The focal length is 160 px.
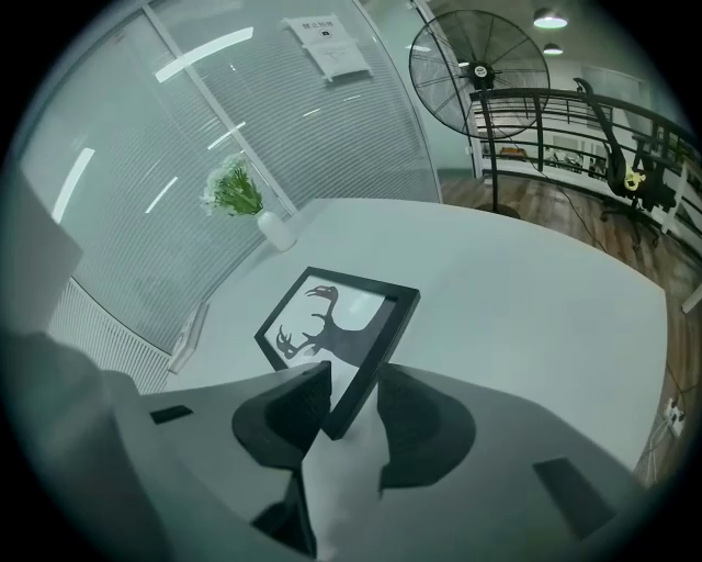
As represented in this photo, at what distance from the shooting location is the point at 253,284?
1.359 ft

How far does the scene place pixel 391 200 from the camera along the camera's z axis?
1.100 ft

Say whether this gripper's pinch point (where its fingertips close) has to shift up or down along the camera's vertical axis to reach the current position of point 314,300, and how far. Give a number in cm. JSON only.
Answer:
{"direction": "up", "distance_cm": 2.5}

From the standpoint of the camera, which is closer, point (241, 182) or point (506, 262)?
point (506, 262)

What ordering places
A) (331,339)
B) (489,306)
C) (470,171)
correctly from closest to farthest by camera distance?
(489,306)
(331,339)
(470,171)

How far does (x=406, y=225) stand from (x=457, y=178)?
2.186 metres

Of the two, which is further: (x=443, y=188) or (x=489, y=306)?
(x=443, y=188)

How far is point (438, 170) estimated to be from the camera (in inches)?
68.94

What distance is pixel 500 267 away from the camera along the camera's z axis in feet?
0.445

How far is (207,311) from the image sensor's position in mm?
525

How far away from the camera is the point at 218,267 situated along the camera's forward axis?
64.4 centimetres

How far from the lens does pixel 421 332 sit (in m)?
0.141

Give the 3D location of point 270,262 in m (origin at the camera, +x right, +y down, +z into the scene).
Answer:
(-0.242, -0.051, 0.451)

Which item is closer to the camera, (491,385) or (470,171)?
(491,385)

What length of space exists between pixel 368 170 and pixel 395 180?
0.225 m

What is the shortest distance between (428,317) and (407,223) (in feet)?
0.553

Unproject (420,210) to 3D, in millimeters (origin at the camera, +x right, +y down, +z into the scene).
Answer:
(115, -121, 260)

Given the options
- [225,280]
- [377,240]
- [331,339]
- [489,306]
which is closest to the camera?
[489,306]

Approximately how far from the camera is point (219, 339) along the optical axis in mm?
323

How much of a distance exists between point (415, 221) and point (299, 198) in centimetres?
66.4

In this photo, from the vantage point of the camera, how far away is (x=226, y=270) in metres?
0.669

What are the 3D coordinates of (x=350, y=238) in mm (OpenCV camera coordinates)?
(-6, -79, 308)

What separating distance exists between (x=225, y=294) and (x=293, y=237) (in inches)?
13.80

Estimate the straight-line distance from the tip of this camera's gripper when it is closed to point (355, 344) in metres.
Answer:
0.056

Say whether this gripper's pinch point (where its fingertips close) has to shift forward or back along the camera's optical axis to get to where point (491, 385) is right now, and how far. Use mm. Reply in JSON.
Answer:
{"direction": "back", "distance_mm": 20}

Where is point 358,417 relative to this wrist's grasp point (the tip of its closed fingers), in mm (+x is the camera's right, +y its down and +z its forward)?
(11, 64, 11)
